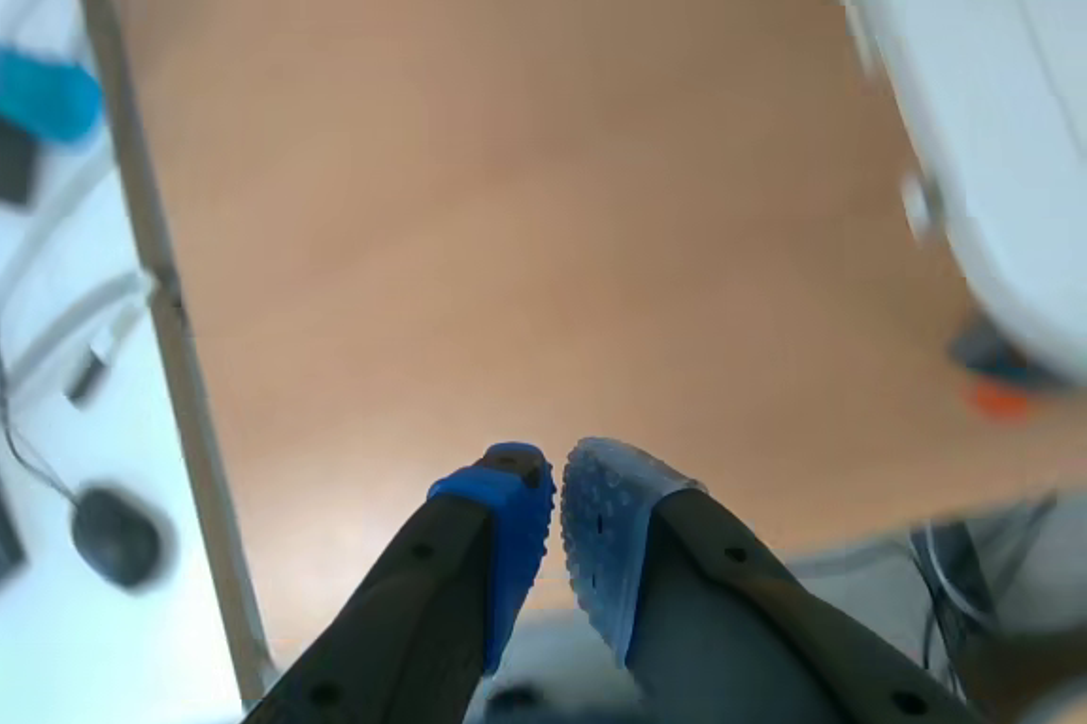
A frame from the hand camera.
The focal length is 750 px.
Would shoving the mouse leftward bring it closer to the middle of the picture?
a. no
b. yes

a.

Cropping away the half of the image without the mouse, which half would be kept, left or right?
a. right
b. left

b.

